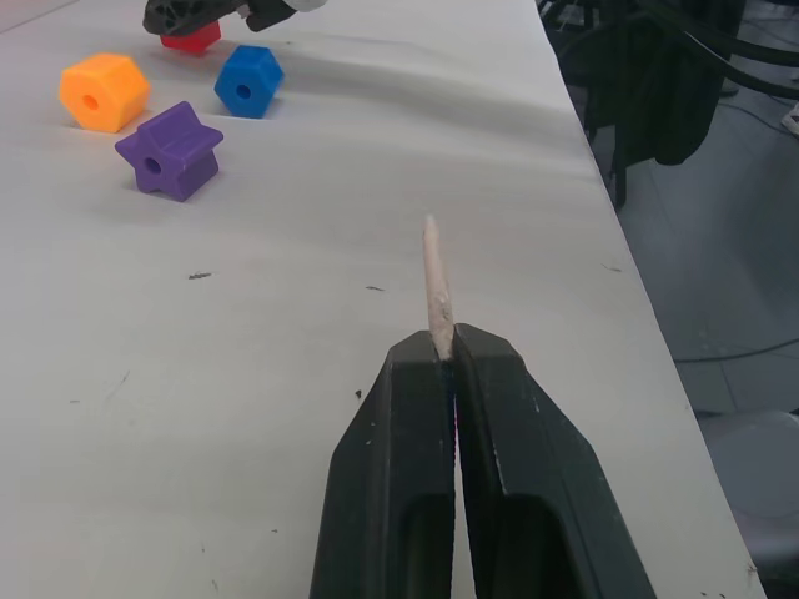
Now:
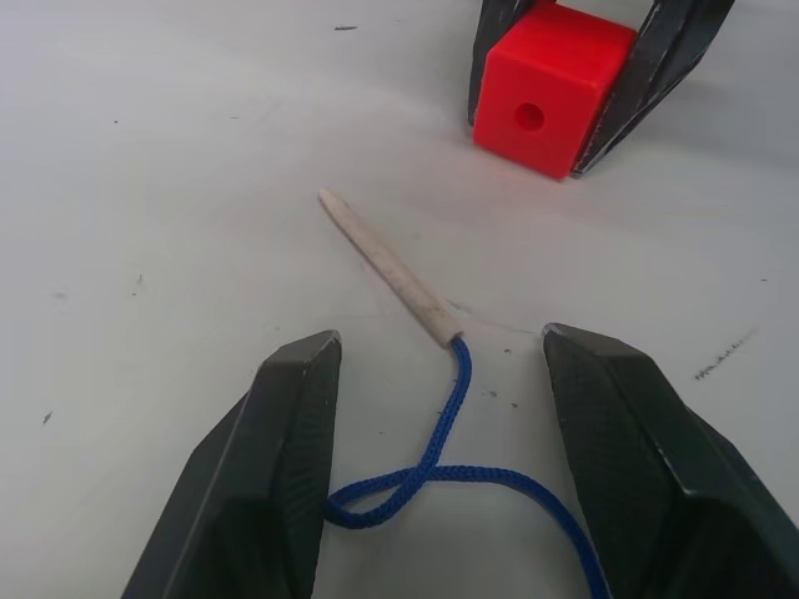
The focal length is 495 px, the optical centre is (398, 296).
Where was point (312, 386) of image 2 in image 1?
on the gripper
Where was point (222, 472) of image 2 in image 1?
on the gripper
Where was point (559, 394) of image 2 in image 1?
on the gripper
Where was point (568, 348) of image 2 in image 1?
on the gripper
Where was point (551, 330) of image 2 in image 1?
on the gripper
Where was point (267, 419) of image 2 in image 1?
on the gripper
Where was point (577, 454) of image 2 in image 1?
on the gripper
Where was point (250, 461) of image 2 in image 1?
on the gripper
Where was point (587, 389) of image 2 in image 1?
on the gripper
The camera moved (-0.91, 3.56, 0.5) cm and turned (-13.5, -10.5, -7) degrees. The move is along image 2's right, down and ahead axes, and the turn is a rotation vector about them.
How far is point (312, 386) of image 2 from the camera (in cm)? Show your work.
In image 1: it moves with the camera, so can't triangulate
Estimated depth ≈ 7.4 cm
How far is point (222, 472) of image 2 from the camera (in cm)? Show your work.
In image 1: it moves with the camera, so can't triangulate
Estimated depth ≈ 6.0 cm
